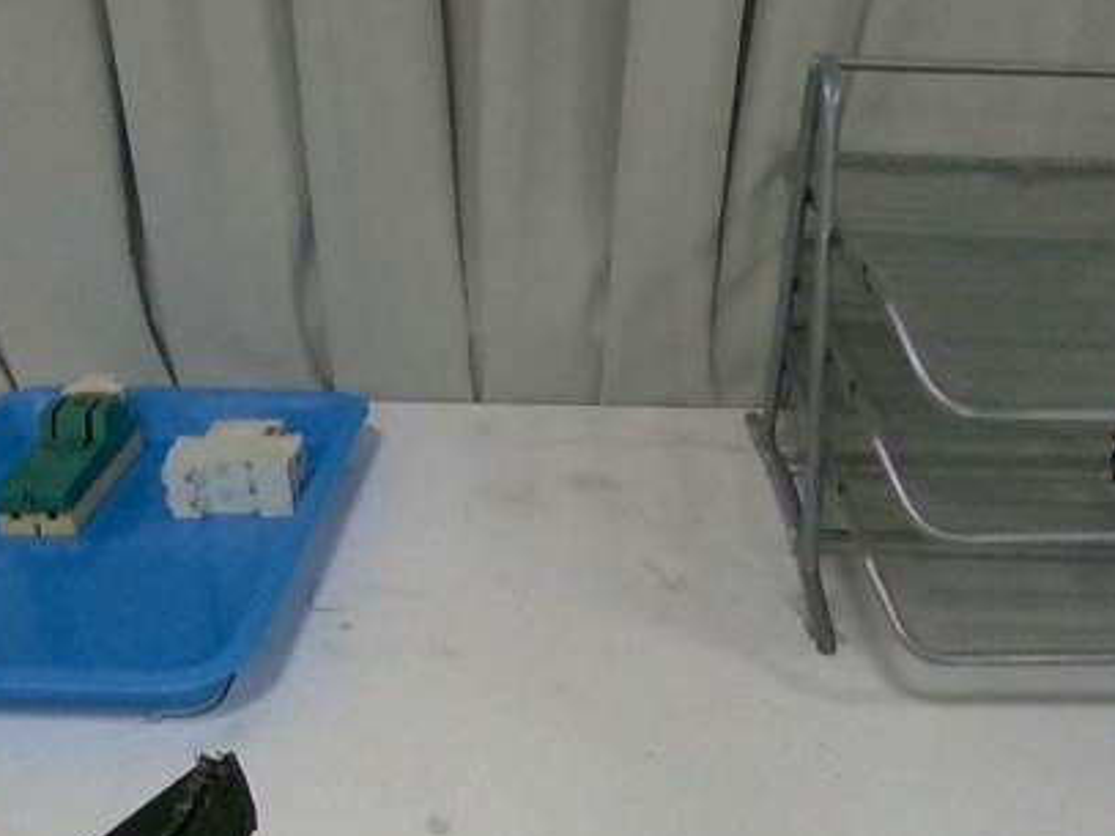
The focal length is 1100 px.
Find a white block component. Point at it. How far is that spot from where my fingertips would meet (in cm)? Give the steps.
Where the fingertips would meet: at (673, 770), depth ≈ 10.2 cm
White block component: at (245, 467), depth ≈ 64.9 cm
Ahead = object depth - fingertip depth = 64.9 - 10.2 = 54.7 cm
Right of the fingertips ≈ -20.6 cm
Down from the fingertips ≈ -6.4 cm
Straight-line distance = √(ahead² + right² + down²) = √(54.7² + (-20.6)² + (-6.4)²) = 58.8 cm
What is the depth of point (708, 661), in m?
0.535
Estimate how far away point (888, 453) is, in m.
0.508
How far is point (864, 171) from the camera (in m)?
0.653
